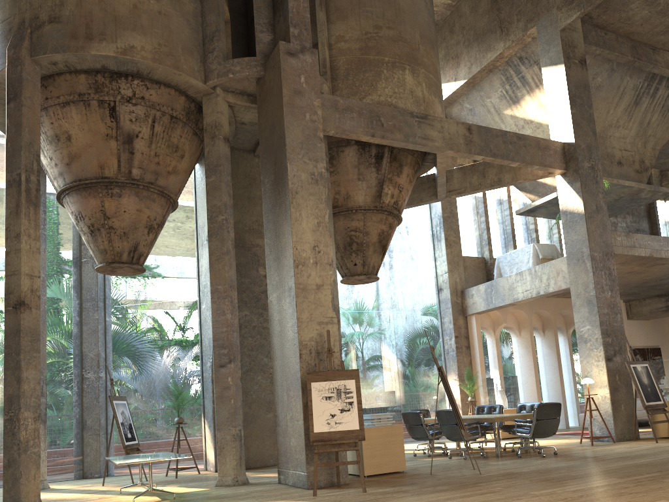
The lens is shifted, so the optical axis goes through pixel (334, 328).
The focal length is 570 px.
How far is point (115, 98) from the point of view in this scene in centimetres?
883

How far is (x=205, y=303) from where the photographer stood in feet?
37.9

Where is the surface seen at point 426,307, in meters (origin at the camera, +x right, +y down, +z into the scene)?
(9.06, -2.07, 56.30)

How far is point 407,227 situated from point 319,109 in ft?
175

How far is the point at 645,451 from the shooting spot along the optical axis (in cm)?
921

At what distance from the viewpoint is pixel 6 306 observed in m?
7.75

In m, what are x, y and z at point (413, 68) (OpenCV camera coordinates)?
(1.51, -4.94, 10.91)

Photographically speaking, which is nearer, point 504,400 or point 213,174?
point 213,174

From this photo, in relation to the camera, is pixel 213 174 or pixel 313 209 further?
pixel 213 174

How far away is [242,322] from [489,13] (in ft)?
33.3

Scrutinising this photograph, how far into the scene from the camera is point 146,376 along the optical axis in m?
42.8

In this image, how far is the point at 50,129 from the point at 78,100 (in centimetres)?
70

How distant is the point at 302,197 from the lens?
27.1 feet

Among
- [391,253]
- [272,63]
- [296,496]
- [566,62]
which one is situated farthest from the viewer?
[391,253]

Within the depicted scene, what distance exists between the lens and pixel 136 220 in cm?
952

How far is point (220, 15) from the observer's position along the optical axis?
30.3 feet

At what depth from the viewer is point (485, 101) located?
50.9 ft

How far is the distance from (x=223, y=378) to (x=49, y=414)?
1388 inches

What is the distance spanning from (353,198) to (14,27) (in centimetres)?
608

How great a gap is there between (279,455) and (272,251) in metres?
3.07

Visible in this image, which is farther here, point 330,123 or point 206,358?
point 206,358

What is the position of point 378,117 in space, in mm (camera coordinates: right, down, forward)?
(784, -3753, 10201)

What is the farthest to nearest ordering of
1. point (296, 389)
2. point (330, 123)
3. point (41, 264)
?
point (41, 264), point (330, 123), point (296, 389)
